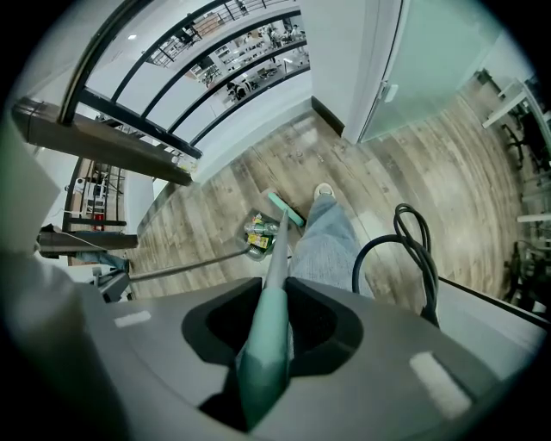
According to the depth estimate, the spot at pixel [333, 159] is 66 cm from the camera.
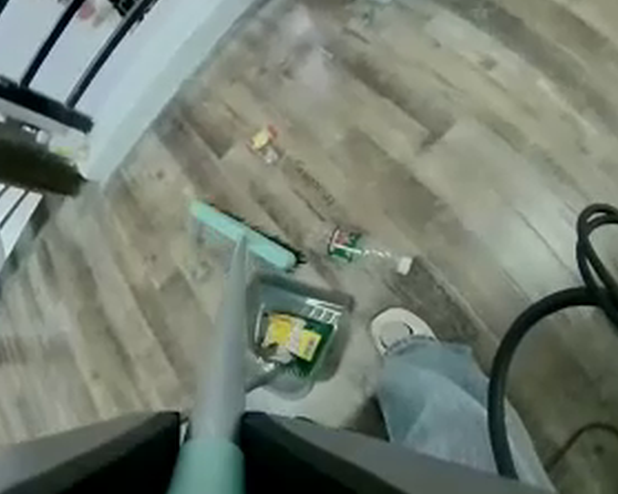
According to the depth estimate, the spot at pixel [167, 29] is 91 cm from the camera.
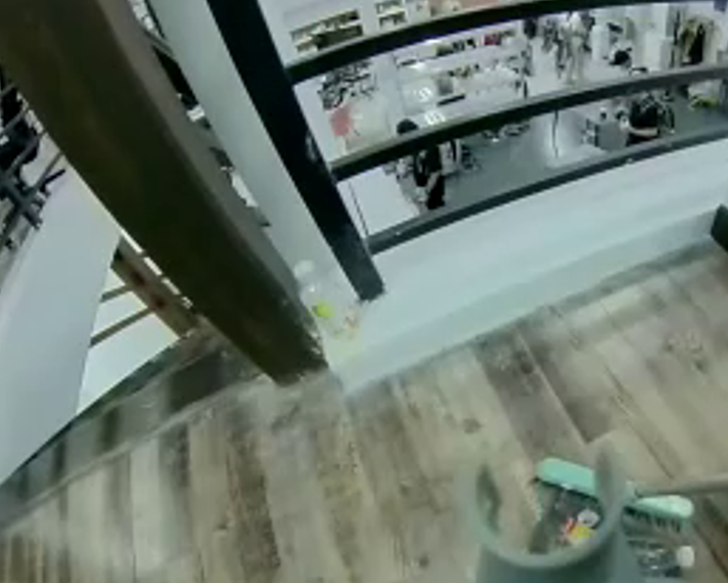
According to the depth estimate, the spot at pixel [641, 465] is 58 cm from the camera.
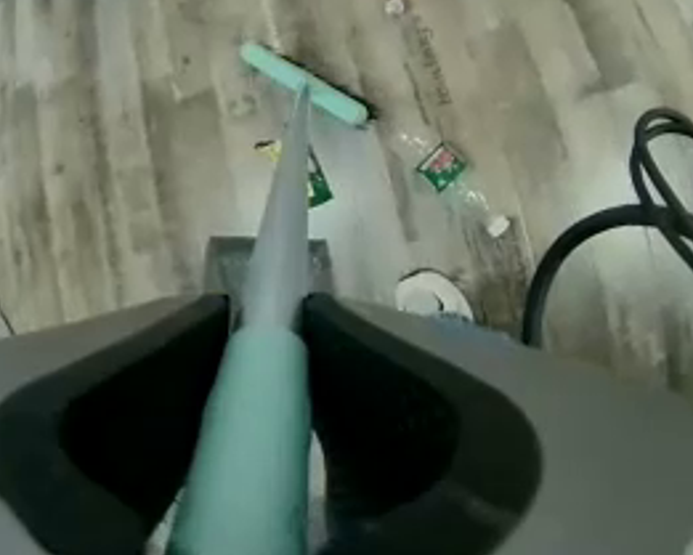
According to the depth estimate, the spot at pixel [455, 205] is 68 cm from the camera.
